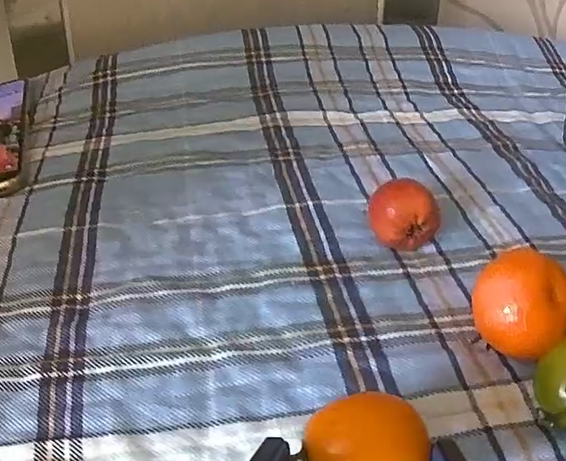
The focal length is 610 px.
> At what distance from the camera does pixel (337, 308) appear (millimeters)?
229
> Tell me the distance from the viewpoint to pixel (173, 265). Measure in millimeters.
253
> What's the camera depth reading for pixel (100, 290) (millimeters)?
242
